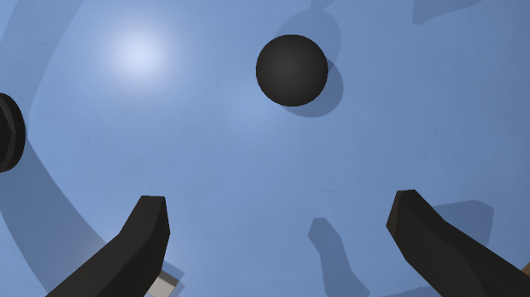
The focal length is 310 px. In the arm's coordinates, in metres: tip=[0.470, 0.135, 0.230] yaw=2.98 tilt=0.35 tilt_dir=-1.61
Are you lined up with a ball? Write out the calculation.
Ball: pixel (292, 70)
Where the gripper would land: (262, 153)
Gap right in the picture: about 0.017 m
Gap up in the picture: about 0.066 m
Picture right, in the arm's axes = (cos(yaw), sin(yaw)) = (cos(2.98), sin(2.98)) = (-0.987, 0.161)
Picture up, in the arm's axes = (-sin(yaw), cos(yaw)) = (-0.161, -0.987)
Move = gap right * picture right + gap up * picture up = 0.017 * (-0.987, 0.161) + 0.066 * (-0.161, -0.987) = (-0.027, -0.062) m
New position = tip + move = (0.470, 0.135) + (-0.027, -0.062) = (0.443, 0.073) m
Length of the move = sqrt((-0.027)^2 + (-0.062)^2) = 0.068 m
Lined up (within 0.02 m)? 0.068 >= 0.02, so no
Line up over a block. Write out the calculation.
Block: pixel (163, 286)
Where the gripper would land: (262, 153)
Gap right in the picture: about -0.091 m
Gap up in the picture: about -0.128 m
Picture right, in the arm's axes = (cos(yaw), sin(yaw)) = (cos(2.98), sin(2.98)) = (-0.987, 0.161)
Picture up, in the arm's axes = (-sin(yaw), cos(yaw)) = (-0.161, -0.987)
Move = gap right * picture right + gap up * picture up = -0.091 * (-0.987, 0.161) + (-0.128) * (-0.161, -0.987) = (0.110, 0.112) m
New position = tip + move = (0.470, 0.135) + (0.110, 0.112) = (0.580, 0.247) m
Length of the move = sqrt(0.110^2 + 0.112^2) = 0.157 m
Lined up before the move (within 0.02 m)? 0.157 >= 0.02, so no
